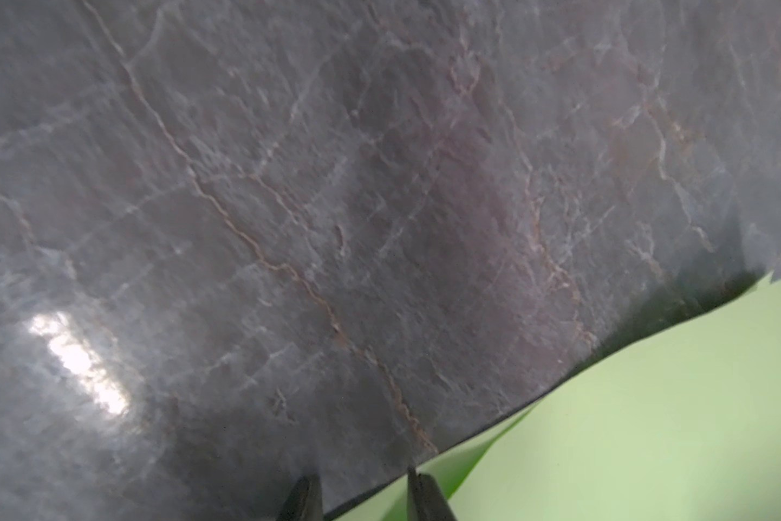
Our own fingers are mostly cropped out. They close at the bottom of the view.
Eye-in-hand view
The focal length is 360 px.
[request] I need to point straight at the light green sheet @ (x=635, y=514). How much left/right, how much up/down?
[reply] Right: 10.1 cm and down: 3.8 cm.
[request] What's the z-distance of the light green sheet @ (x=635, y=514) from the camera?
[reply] 13.2 cm.
